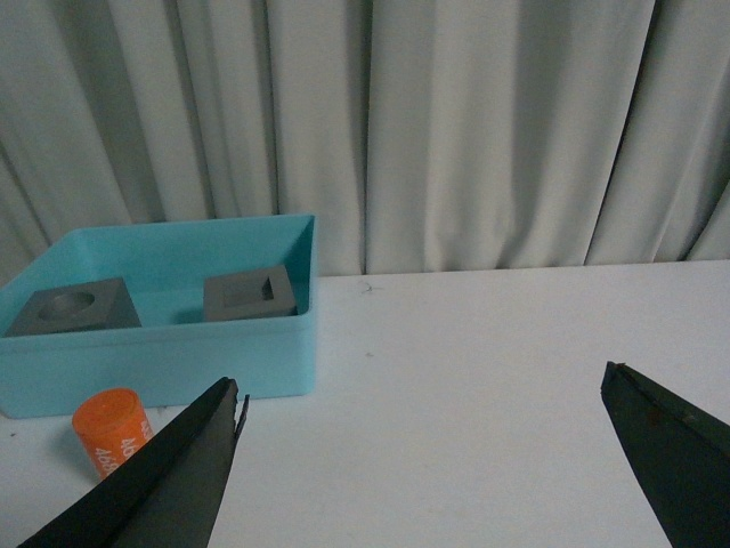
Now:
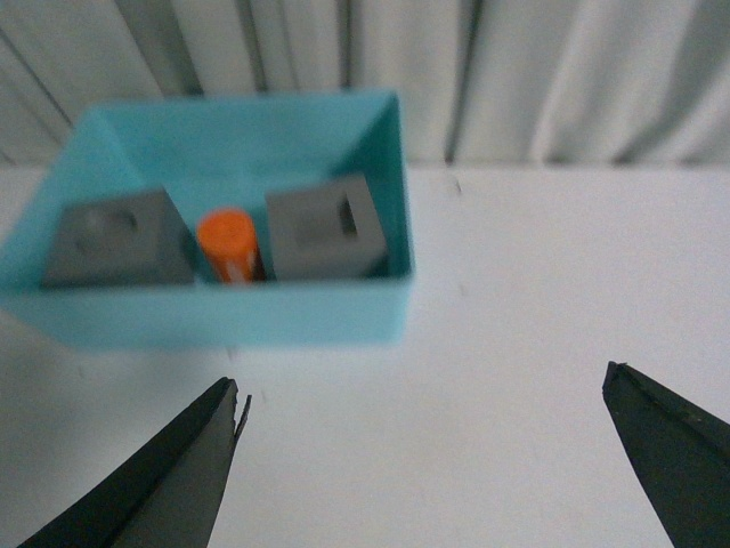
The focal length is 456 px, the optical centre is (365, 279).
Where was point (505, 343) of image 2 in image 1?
[403, 391]
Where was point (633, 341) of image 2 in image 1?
[511, 384]
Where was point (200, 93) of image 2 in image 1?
[163, 221]
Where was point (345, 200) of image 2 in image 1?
[267, 281]
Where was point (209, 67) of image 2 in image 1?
[170, 197]
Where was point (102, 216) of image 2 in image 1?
[65, 296]
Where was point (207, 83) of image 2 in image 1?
[168, 210]
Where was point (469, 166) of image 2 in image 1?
[378, 274]
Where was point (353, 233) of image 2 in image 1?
[270, 298]
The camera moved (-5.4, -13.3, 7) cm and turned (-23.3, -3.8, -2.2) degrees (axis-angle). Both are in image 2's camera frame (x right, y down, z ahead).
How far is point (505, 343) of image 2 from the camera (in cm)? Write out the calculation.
Match in image 1: (403, 391)
Lens distortion: small
Corrected for the turn = (403, 391) rotated by (23.3, 3.8, 2.2) degrees = (432, 205)
Disparity in y = 205 − 343 = -138 px
Pixels from centre = 205 − 279 = -74 px
Depth = (focal length × move down − pixels from centre × move ahead) ÷ disparity = (456 × (-13.3) − (-74) × 7) ÷ (-138) = (-6064.8 − (-518)) ÷ (-138) = -5546.8 ÷ (-138) = 40.2 cm
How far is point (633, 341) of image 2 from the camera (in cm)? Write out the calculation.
Match in image 1: (511, 384)
Lens distortion: small
Corrected for the turn = (511, 384) rotated by (23.3, 3.8, 2.2) degrees = (543, 202)
Disparity in y = 202 − 341 = -139 px
Pixels from centre = 202 − 279 = -77 px
Depth = (focal length × move down − pixels from centre × move ahead) ÷ disparity = (456 × (-13.3) − (-77) × 7) ÷ (-139) = (-6064.8 − (-539)) ÷ (-139) = -5525.8 ÷ (-139) = 39.8 cm
